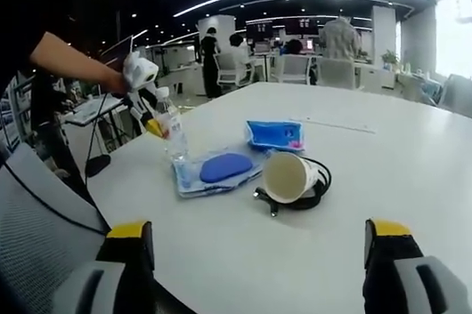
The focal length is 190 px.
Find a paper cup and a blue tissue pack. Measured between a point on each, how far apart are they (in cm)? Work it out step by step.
Paper cup: at (288, 175), depth ≈ 25.9 cm
Blue tissue pack: at (267, 135), depth ≈ 44.1 cm
Difference in the image plane ≈ 6.7 cm
Depth difference = 44.1 - 25.9 = 18.2 cm
Distance = √(difference in the image plane² + depth difference²) = √(6.7² + 18.2²) = 19.4 cm
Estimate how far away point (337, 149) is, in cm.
43.3
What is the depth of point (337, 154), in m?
0.415
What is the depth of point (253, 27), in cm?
331.4
